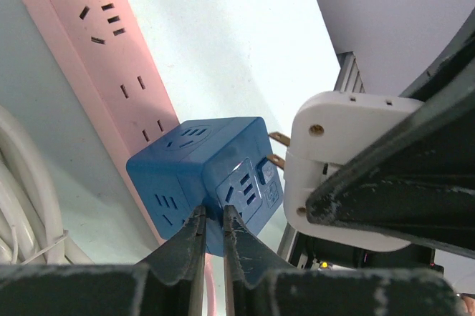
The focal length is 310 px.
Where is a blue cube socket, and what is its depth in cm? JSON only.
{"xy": [203, 166], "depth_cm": 14.2}
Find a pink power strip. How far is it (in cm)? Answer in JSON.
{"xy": [89, 28], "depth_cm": 15.5}
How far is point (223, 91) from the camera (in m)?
0.277
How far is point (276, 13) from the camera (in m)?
0.334
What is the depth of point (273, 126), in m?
0.346
